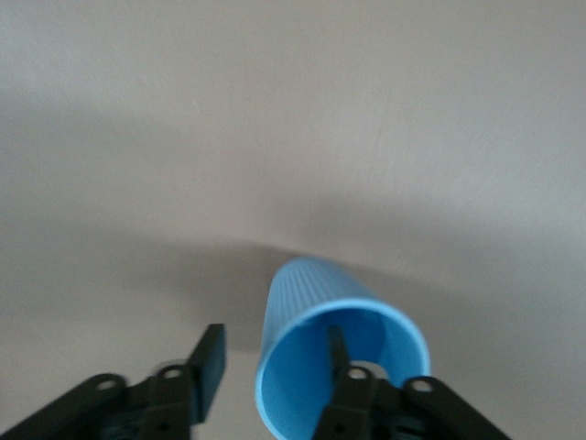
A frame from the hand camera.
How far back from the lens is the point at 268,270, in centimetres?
around 24.7 cm
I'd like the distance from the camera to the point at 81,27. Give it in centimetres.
around 20.1 cm
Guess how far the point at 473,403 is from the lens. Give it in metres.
around 0.292 m
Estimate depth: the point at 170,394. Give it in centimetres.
around 10.6 cm
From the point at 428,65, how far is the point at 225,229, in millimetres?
around 171 mm
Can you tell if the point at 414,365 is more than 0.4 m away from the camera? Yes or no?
no
